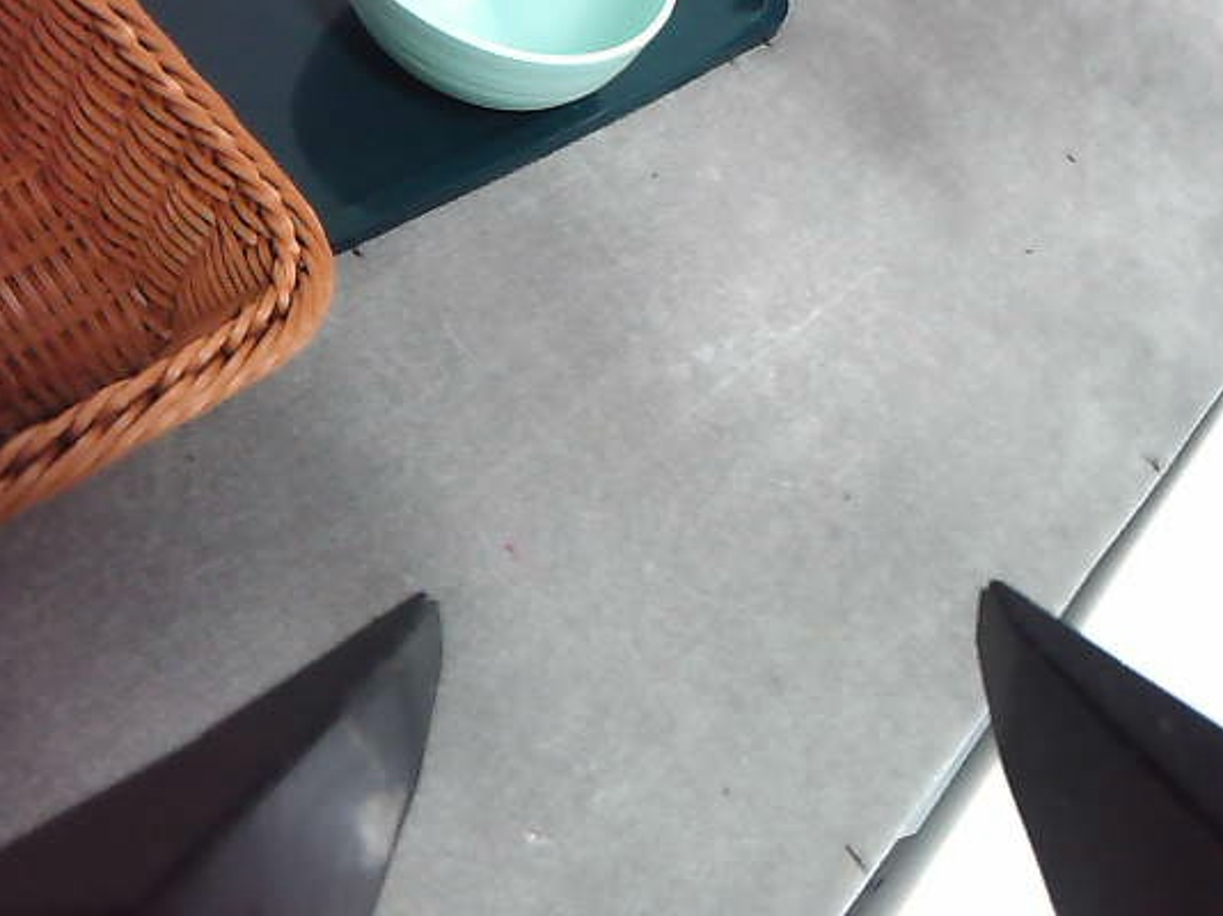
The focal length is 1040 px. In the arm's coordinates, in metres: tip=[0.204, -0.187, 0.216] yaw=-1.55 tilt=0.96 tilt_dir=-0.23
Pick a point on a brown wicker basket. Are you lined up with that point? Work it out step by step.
Brown wicker basket: pixel (150, 269)
Where the gripper would land if lowered straight down: (473, 844)
Gap right in the image ≈ -0.112 m
Gap up in the image ≈ 0.140 m
Image right, in the arm's axes = (cos(yaw), sin(yaw)) = (cos(-1.55), sin(-1.55)) = (0.021, -1.000)
Image up, in the arm's axes = (-sin(yaw), cos(yaw)) = (1.000, 0.021)
Move = gap right × image right + gap up × image up = -0.112 × (0.021, -1.000) + 0.140 × (1.000, 0.021) = (0.138, 0.115) m
New position = tip + move = (0.204, -0.187) + (0.138, 0.115) = (0.342, -0.072) m
Distance to move = √(0.138² + 0.115²) = 0.180 m
Lined up (within 0.02 m)? 0.180 ≥ 0.02, so no
